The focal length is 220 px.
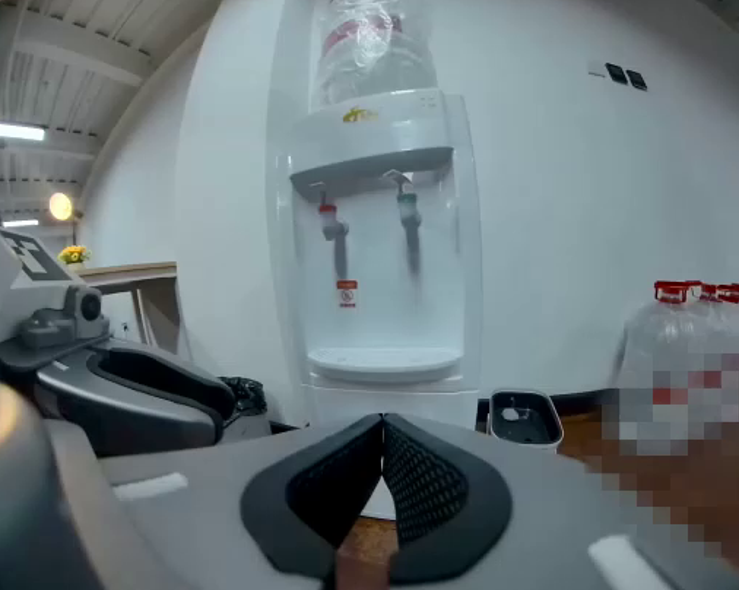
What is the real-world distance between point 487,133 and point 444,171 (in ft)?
1.499

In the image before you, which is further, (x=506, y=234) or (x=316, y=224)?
(x=506, y=234)

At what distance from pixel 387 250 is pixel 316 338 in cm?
17.9

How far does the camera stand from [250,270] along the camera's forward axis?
23.29 inches

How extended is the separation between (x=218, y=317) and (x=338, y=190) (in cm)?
61.3

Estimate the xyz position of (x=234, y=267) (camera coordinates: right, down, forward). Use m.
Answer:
(-0.404, -0.084, 0.611)

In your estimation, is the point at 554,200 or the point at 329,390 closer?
the point at 329,390

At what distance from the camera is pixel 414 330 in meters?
0.318

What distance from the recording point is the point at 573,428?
462 mm

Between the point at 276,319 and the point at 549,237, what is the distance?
2.618 feet

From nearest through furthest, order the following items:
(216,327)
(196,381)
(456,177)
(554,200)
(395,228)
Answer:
(196,381)
(456,177)
(395,228)
(554,200)
(216,327)

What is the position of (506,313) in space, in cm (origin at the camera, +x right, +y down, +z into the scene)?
(38.8, 4.9, 55.7)

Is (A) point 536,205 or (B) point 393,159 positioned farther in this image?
(A) point 536,205

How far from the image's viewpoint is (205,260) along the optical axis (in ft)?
2.137

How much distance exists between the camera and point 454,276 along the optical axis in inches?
10.93

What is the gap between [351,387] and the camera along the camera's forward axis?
32.3 centimetres

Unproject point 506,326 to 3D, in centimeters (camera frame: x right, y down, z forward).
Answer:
(39.3, 8.8, 56.1)

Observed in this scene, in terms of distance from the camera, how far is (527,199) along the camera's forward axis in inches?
19.80

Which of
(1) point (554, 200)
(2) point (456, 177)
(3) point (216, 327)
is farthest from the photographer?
(3) point (216, 327)

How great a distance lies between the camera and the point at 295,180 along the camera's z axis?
1.029 ft

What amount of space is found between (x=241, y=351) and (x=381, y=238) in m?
0.598

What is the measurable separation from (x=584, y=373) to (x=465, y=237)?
0.713 m

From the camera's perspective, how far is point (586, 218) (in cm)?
46.7
